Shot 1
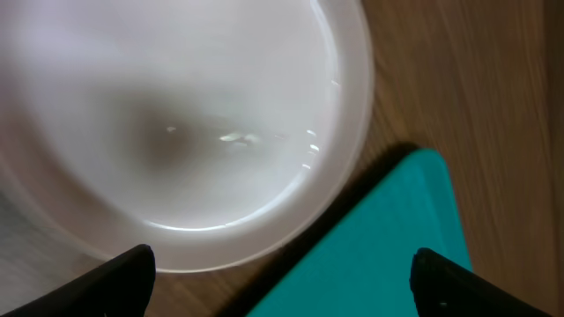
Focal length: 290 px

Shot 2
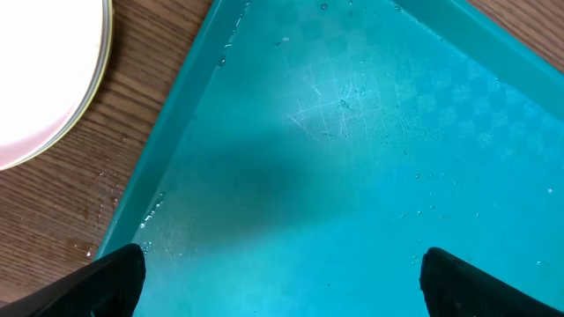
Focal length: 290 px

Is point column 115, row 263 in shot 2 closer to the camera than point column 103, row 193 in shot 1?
yes

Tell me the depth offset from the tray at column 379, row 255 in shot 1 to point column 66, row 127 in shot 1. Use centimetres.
-14.3 cm

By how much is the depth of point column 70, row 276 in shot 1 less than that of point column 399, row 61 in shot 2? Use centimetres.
3.3 cm

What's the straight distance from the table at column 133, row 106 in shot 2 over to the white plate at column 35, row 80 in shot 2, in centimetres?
5.2 cm

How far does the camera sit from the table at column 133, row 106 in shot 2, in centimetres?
17.0 cm

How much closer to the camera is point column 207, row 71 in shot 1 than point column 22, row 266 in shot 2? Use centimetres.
2.5 cm

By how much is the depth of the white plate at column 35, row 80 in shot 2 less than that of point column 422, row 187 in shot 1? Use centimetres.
13.1 cm

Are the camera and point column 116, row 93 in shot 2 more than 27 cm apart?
no

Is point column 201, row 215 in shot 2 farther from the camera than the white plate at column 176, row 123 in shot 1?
yes

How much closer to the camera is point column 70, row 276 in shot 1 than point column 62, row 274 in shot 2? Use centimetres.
4.2 cm

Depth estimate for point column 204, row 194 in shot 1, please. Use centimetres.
17.3 cm

